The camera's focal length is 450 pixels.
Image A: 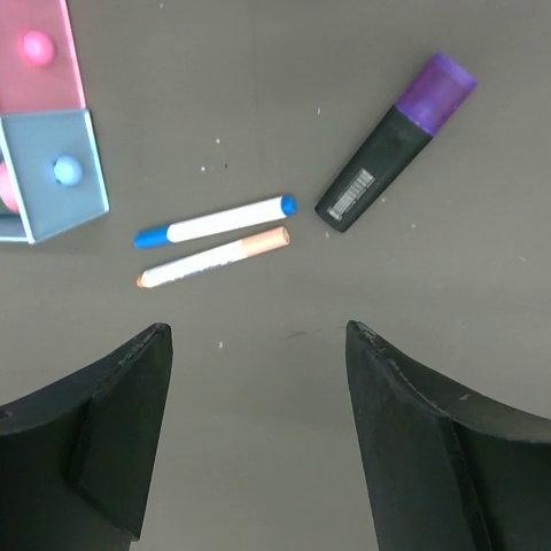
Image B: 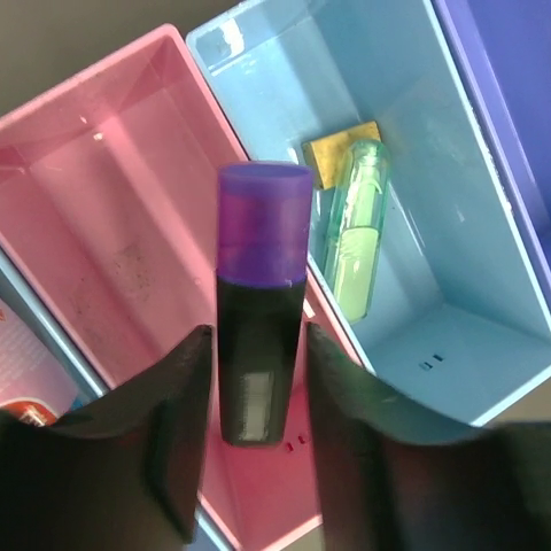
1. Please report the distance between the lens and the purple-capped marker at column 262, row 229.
0.113m, roughly.
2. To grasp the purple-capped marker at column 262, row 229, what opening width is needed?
Approximately 0.024m.
